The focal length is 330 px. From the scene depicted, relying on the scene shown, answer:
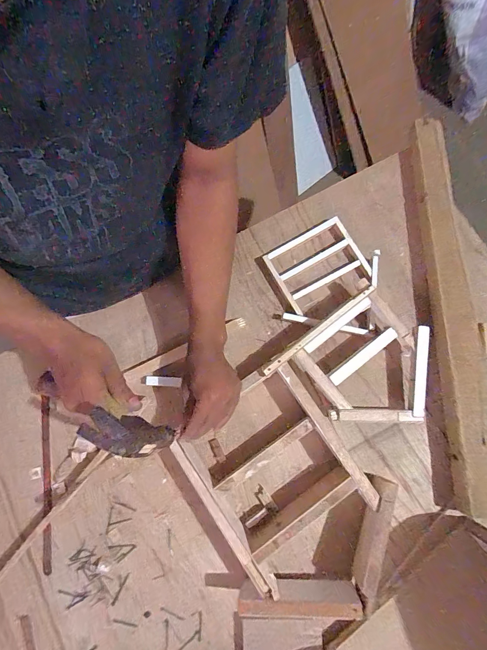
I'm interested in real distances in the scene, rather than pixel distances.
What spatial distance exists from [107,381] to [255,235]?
14.35 inches

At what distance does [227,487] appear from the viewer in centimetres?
49.7

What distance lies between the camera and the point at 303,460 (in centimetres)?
54.3

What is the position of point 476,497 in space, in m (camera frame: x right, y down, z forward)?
(0.343, 0.253, 0.490)

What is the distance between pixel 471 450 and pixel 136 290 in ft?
1.90

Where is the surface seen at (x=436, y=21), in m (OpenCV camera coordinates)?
(0.684, -1.077, 1.174)

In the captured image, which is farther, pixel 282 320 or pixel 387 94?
pixel 387 94

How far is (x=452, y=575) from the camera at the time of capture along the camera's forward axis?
490 mm

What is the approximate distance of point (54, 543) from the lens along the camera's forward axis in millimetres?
535

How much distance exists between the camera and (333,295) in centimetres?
58.5

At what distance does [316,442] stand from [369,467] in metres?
0.09

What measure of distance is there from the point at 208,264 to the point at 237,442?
0.980ft

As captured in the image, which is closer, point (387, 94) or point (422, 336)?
point (422, 336)

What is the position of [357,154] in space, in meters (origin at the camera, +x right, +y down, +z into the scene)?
(0.439, -0.654, 1.270)

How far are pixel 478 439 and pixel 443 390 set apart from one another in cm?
8.3

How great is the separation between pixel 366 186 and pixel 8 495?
2.753 ft

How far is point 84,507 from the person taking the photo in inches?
21.33

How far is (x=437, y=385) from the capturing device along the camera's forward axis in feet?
1.76

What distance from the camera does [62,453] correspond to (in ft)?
1.83

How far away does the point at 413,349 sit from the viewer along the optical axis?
1.718ft
